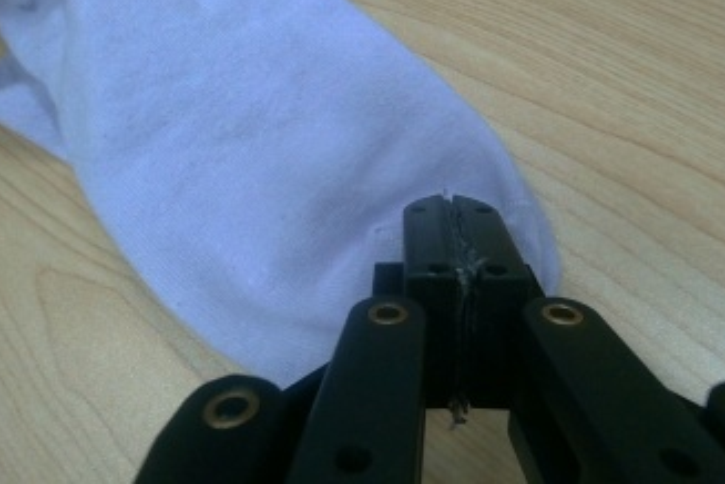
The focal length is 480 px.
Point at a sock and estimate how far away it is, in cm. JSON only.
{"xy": [247, 121], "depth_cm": 10.8}
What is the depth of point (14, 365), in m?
0.117
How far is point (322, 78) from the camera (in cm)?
11.3
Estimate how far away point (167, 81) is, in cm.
12.9
